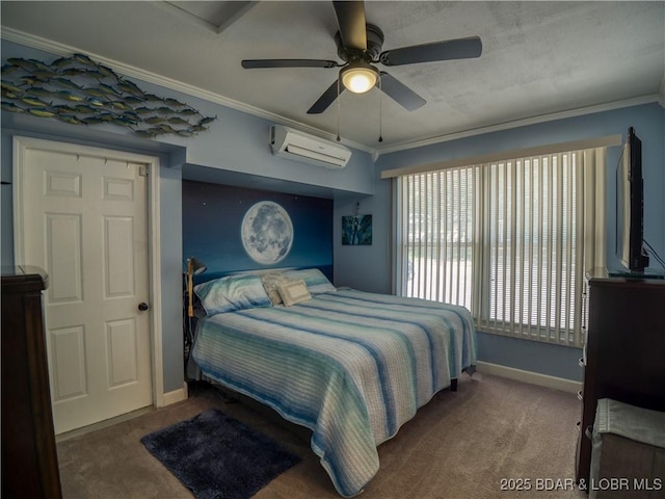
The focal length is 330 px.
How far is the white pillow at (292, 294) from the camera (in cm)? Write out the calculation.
Endpoints: (280, 296), (307, 287)
Physical span: about 30.3 cm
Span in pixels = sqrt((307 - 280)^2 + (296 - 287)^2) = 28 px
Distance from the camera = focal length * physical span / span in pixels = 330 * 30.3 / 28 = 357.1 cm
